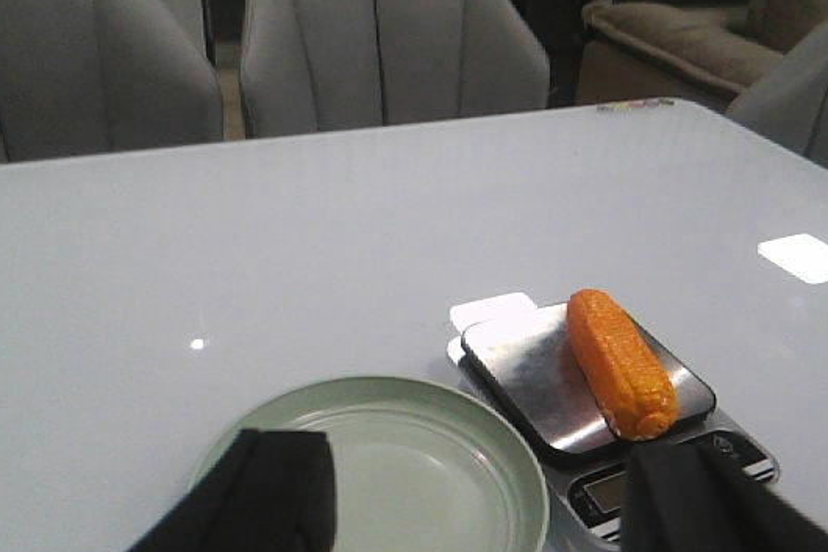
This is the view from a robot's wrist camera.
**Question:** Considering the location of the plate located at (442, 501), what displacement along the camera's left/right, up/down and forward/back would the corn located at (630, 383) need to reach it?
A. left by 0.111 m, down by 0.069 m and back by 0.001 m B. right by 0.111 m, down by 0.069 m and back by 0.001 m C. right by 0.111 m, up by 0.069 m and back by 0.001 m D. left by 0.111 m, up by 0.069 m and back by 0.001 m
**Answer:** A

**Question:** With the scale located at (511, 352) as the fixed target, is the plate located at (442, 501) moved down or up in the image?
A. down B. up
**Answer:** B

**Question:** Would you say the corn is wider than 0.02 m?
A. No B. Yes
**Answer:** B

